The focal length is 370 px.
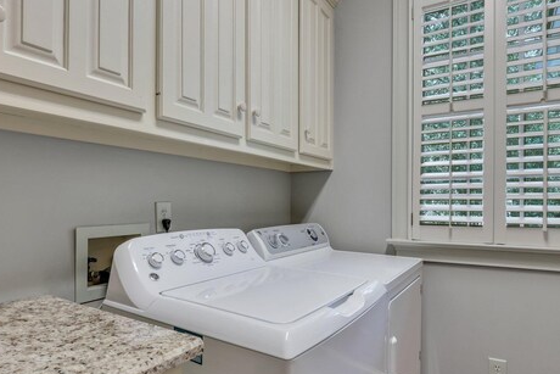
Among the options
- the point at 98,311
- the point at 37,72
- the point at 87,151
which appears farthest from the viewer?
the point at 87,151

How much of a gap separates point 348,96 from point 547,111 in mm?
971

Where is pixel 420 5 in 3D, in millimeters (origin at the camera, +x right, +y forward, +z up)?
(741, 1985, 955)

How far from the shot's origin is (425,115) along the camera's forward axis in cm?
195

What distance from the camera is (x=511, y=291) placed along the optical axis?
1762 millimetres

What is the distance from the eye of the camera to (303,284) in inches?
46.6

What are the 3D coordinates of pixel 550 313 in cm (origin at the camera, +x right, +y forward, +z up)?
(125, 169, -59)

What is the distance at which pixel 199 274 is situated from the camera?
4.03 ft

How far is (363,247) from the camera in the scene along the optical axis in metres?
2.13

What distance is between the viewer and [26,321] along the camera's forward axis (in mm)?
832

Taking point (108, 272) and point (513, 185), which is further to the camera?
point (513, 185)

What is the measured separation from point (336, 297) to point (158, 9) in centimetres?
96

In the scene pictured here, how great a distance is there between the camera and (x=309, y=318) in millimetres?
849

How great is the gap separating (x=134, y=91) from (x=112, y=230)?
518mm

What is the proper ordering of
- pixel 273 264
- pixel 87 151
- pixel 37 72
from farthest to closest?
1. pixel 273 264
2. pixel 87 151
3. pixel 37 72

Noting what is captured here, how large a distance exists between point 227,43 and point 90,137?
1.86ft

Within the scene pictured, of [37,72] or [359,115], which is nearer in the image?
[37,72]

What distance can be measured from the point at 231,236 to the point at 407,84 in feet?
4.19

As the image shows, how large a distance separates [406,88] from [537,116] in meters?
0.62

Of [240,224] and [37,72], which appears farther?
[240,224]

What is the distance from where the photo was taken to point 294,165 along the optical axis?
7.25 ft

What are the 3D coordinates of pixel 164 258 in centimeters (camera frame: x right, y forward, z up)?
(-37, 117, -23)

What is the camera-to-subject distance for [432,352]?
6.31 ft
